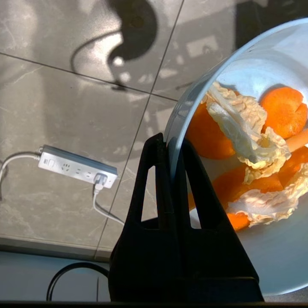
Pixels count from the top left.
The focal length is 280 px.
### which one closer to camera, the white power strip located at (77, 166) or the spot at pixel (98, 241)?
That's the white power strip located at (77, 166).

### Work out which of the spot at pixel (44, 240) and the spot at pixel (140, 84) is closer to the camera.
The spot at pixel (140, 84).

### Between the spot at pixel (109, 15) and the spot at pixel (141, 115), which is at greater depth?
My answer is the spot at pixel (141, 115).

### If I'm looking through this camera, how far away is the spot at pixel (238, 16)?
Somewhere near 61.6 cm.

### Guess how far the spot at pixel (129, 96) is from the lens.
The spot at pixel (129, 96) sits about 68.3 cm away.

